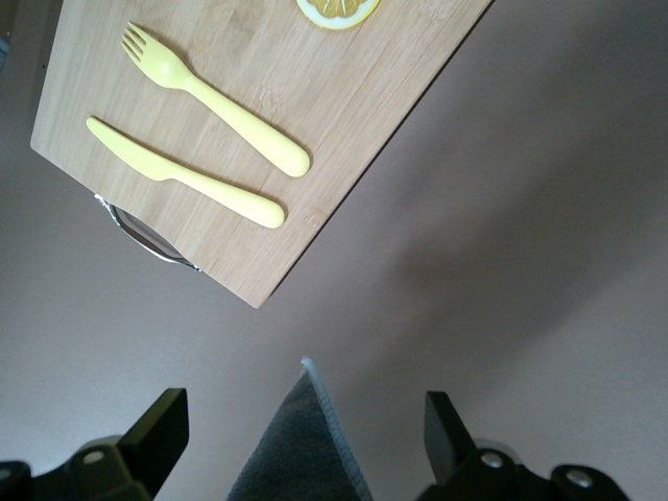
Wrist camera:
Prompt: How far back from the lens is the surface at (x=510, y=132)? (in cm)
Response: The surface at (x=510, y=132) sits about 26.5 centimetres away.

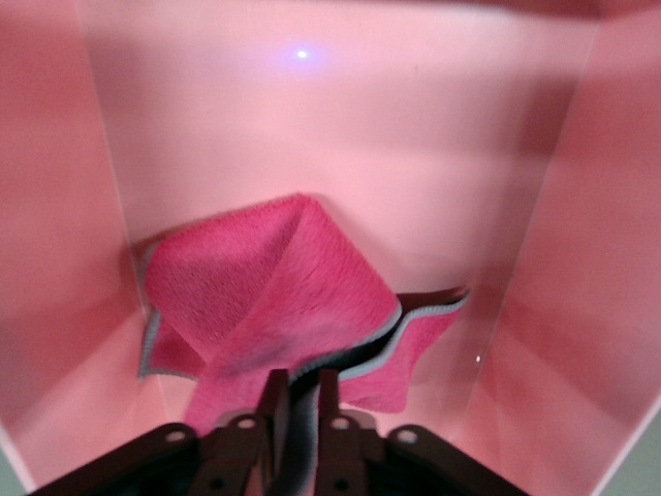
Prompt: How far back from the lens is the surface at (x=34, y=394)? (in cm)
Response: The surface at (x=34, y=394) sits about 15.3 centimetres away.

